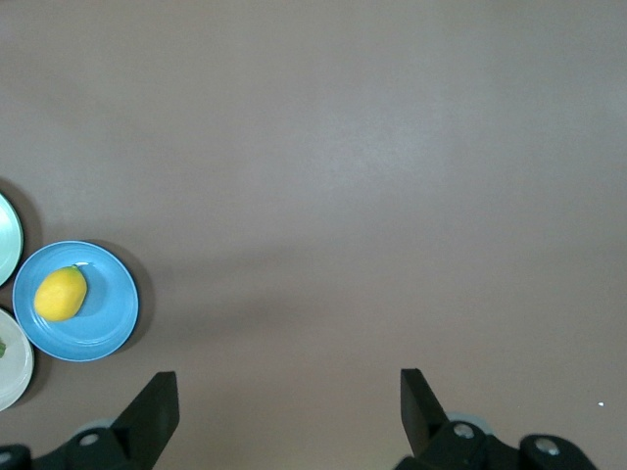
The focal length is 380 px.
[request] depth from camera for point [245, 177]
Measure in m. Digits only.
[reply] 0.601
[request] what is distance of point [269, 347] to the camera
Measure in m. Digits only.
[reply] 0.634
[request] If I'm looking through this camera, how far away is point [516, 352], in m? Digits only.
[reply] 0.637
